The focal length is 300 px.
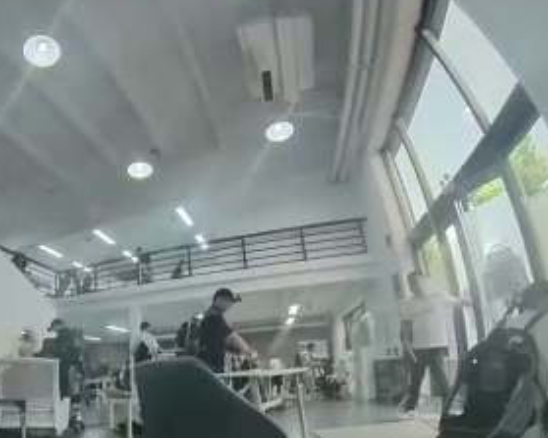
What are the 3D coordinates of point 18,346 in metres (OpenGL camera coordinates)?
(-3.722, -1.738, -2.997)

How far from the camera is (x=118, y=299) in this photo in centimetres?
587.9

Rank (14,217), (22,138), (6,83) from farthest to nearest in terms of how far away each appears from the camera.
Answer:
(14,217) → (22,138) → (6,83)

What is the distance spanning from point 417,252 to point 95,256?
6918 millimetres

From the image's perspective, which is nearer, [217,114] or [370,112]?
[370,112]

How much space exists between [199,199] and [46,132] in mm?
3640

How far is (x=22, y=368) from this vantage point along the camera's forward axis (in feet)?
3.878

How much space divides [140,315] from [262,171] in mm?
4207

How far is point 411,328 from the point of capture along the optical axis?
4362mm

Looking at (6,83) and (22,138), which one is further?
(22,138)

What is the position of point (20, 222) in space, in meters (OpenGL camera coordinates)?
(-6.326, 0.353, -5.935)

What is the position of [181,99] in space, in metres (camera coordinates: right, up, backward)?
(-1.616, 2.399, -5.776)

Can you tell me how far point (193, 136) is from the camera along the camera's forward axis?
6.589m

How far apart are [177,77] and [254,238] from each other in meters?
3.457

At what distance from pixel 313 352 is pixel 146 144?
5.856 meters

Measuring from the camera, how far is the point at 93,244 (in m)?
6.611

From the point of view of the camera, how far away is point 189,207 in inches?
266.33

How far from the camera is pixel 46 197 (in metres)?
6.219

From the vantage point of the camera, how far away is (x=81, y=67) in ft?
14.737

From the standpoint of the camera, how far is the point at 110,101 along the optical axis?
525.9cm

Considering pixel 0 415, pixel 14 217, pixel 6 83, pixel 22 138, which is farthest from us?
pixel 14 217

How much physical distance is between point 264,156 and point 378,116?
259.9 centimetres
